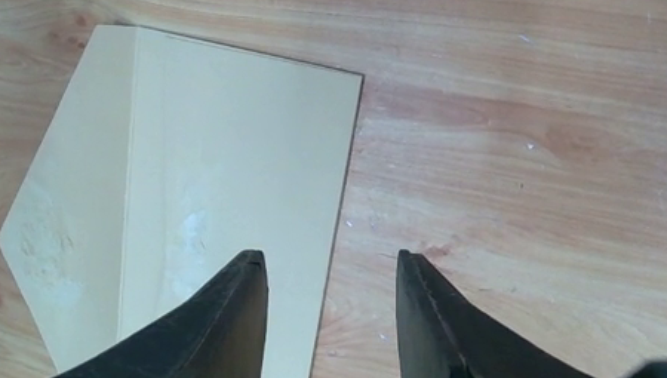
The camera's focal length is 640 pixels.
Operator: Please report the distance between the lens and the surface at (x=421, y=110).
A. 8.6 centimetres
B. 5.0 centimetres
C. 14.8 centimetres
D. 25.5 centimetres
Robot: D. 25.5 centimetres
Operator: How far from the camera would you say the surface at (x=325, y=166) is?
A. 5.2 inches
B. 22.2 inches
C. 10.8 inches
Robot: C. 10.8 inches
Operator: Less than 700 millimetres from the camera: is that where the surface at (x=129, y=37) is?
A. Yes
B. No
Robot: A. Yes
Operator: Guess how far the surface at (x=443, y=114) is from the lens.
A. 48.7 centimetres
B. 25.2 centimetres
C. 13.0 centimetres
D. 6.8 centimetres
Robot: B. 25.2 centimetres
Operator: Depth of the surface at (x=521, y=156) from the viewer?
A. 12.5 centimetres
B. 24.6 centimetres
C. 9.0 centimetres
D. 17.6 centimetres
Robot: B. 24.6 centimetres
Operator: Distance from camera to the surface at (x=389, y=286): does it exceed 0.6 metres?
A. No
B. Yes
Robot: A. No
